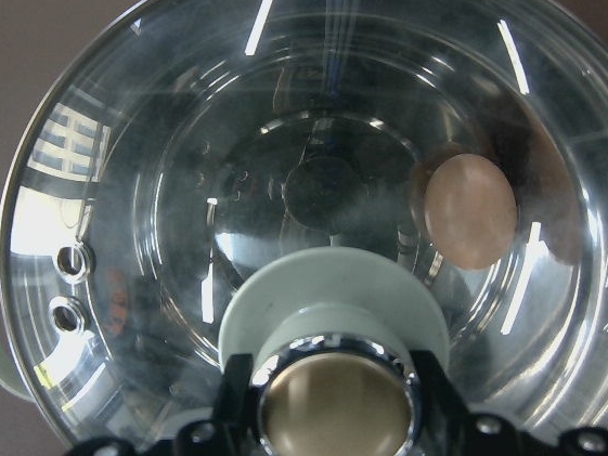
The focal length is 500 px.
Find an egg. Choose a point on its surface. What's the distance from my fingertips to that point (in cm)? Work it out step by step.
Where the fingertips would meet: pixel (329, 380), depth ≈ 16.0 cm
Egg: pixel (470, 212), depth ≈ 23.5 cm
Ahead = object depth − fingertip depth = 23.5 − 16.0 = 7.5 cm
Right of the fingertips ≈ 7.1 cm
Down from the fingertips ≈ -5.1 cm
Total distance = √(ahead² + right² + down²) = √(7.5² + 7.1² + (-5.1)²) = 11.5 cm
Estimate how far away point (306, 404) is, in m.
0.125
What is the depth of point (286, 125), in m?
0.260
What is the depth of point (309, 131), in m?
0.268
